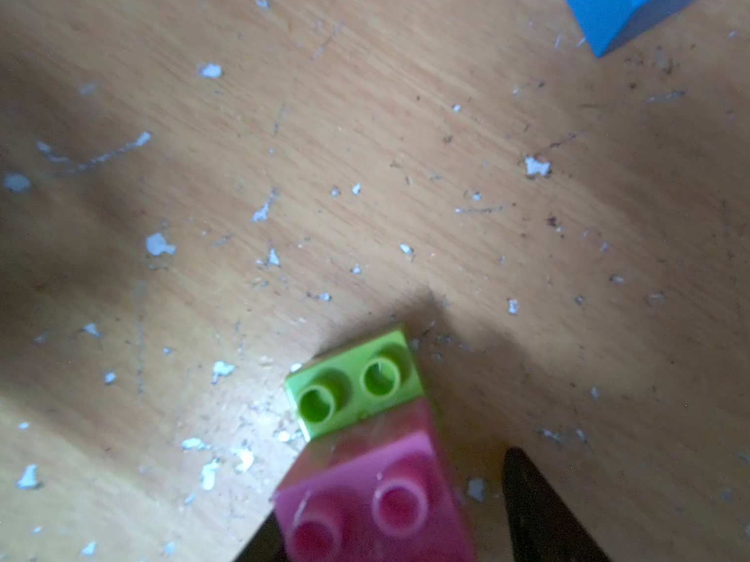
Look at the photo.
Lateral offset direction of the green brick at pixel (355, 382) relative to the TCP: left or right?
Left
